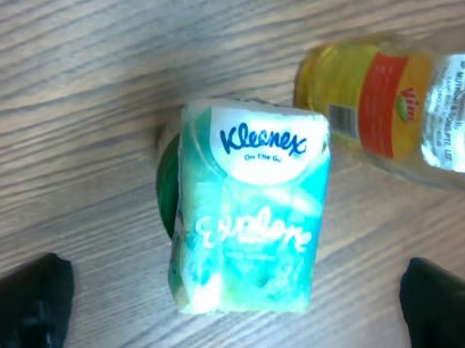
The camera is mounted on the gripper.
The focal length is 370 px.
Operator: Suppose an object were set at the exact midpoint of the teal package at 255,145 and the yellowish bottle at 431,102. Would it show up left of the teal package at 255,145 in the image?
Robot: No.
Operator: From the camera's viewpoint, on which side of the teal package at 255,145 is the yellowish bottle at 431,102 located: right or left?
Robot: Right.
